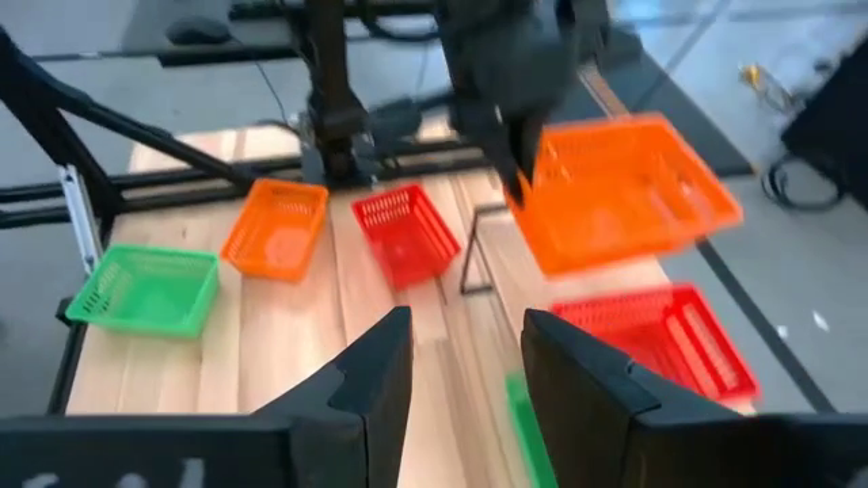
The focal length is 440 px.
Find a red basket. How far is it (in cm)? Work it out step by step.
Pixel: (411, 239)
Opposite edges: (372, 251), (440, 217)
Size in the image = sqrt((440 - 372)^2 + (251 - 217)^2) = 76 px
Physical size: about 11.6 cm
Distance from the camera = focal length * physical size / size in the image = 440 * 11.6 / 76 = 67.2 cm
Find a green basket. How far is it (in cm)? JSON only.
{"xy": [145, 296], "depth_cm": 61.3}
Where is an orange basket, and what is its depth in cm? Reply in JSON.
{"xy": [269, 244], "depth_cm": 67.4}
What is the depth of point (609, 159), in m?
0.381
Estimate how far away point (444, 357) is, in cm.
58.5
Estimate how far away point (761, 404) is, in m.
1.416
